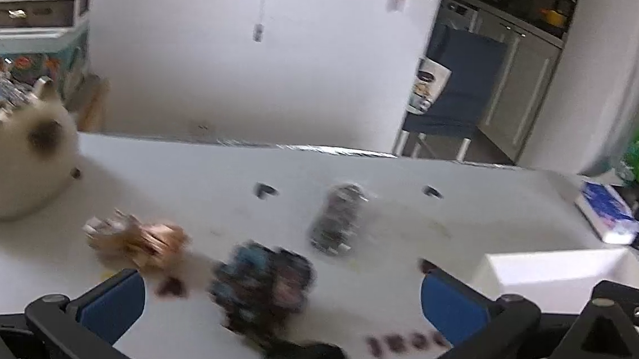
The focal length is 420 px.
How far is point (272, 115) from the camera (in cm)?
148.7
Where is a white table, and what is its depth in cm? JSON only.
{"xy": [183, 181], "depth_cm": 52.6}
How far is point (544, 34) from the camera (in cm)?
199.1
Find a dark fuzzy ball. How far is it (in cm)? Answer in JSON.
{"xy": [264, 285], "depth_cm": 34.8}
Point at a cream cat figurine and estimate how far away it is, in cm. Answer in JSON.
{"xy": [12, 159], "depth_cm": 37.9}
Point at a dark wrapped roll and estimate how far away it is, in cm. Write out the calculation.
Pixel: (338, 218)
Edge pixels: (320, 209), (356, 226)
Span in pixels = √((356 − 320)² + (226 − 209)²) = 40 px
True span ≈ 4.8 cm
Distance from the camera = focal length × true span ÷ span in pixels = 420 × 4.8 ÷ 40 = 50.4 cm
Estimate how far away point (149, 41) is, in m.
1.270
